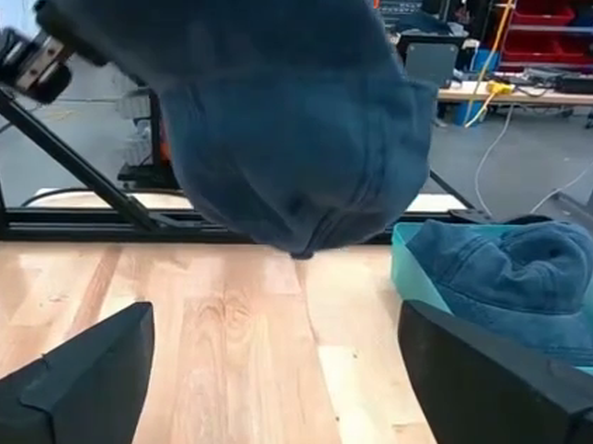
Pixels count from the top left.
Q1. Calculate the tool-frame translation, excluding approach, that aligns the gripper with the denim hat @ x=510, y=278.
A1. Shift 25.4 centimetres to the right and 12.7 centimetres down.

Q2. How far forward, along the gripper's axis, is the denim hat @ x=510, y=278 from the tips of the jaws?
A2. Close to 29.2 centimetres.

